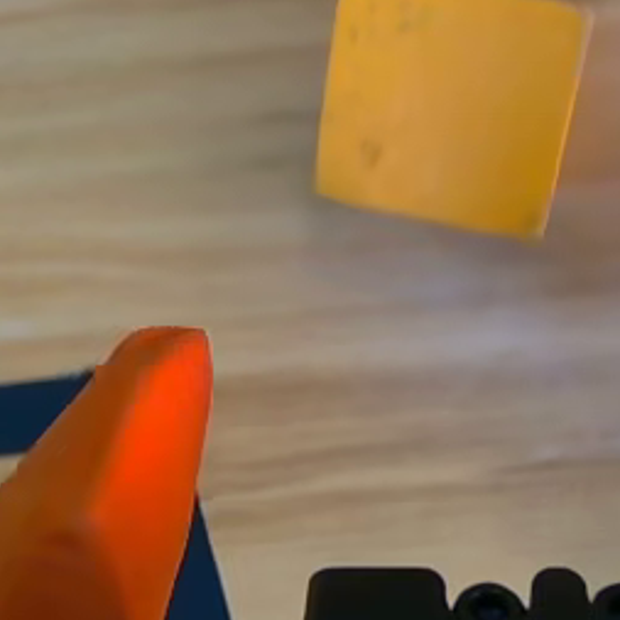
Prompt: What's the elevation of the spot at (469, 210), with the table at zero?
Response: 0.039 m

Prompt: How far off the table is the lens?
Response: 0.194 m

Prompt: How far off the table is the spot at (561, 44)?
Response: 0.039 m

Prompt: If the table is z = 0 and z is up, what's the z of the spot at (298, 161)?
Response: 0.000 m

